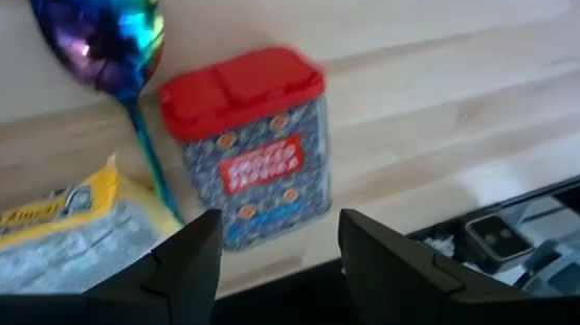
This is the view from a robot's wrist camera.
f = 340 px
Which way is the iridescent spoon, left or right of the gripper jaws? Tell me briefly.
Going by the photo, left.
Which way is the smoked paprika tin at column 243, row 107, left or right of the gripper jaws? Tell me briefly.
Going by the photo, left.
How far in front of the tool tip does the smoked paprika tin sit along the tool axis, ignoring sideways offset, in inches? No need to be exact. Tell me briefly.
1 inch from the fingertips.
